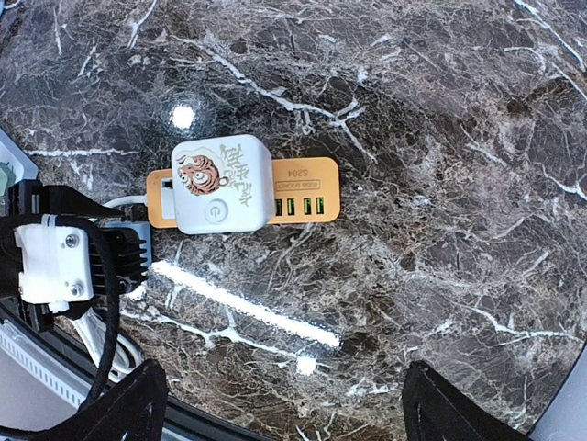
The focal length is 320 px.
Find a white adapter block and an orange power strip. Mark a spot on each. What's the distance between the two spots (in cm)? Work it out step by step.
White adapter block: pixel (223, 175), depth ≈ 17.8 cm
Orange power strip: pixel (306, 184), depth ≈ 23.4 cm
Gap across the image ≈ 5.2 cm
Depth gap = 23.4 − 17.8 = 5.6 cm
Straight-line distance = √(gap across the image² + depth gap²) = √(5.2² + 5.6²) = 7.6 cm
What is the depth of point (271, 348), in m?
0.284
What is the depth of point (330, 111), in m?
0.256
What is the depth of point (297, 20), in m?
0.250
